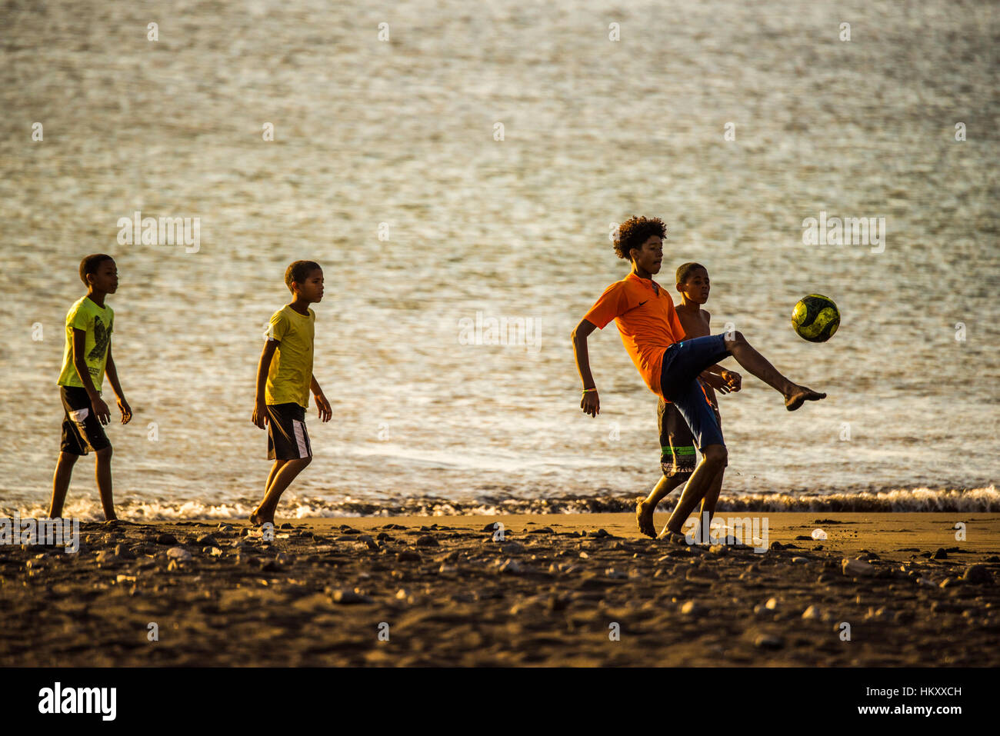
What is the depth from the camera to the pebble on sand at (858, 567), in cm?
826.6
